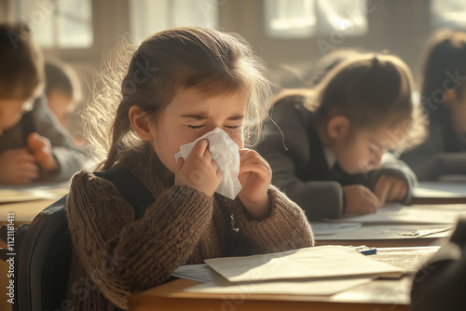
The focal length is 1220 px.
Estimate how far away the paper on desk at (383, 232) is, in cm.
166.9
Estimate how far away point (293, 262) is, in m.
1.383
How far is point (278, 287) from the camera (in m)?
1.310
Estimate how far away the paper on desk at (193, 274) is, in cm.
138.7
